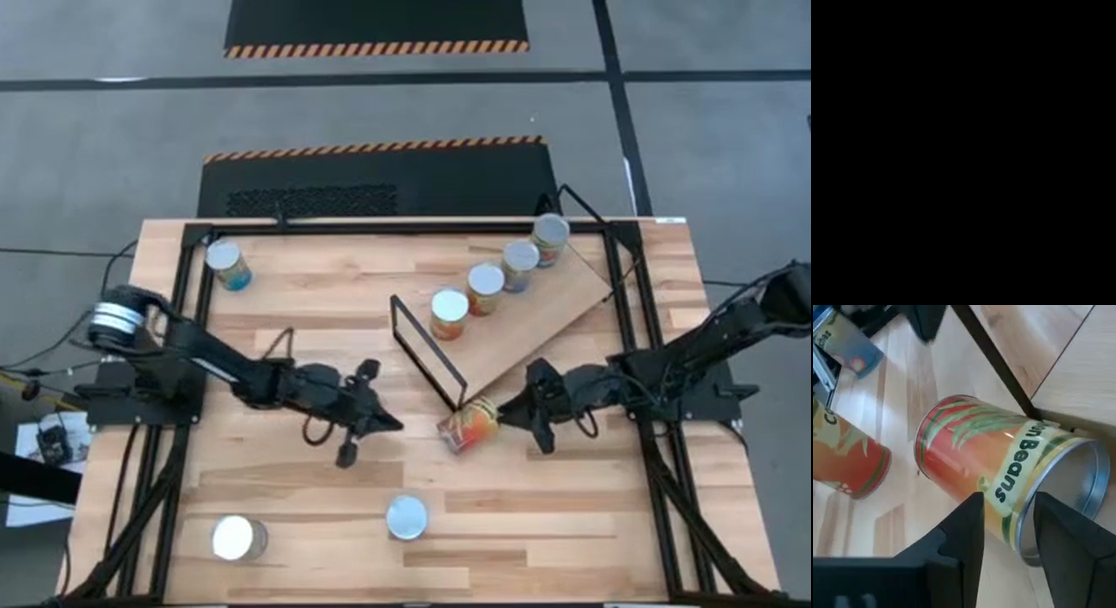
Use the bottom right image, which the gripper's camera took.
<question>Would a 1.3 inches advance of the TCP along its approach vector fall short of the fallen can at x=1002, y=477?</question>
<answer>no</answer>
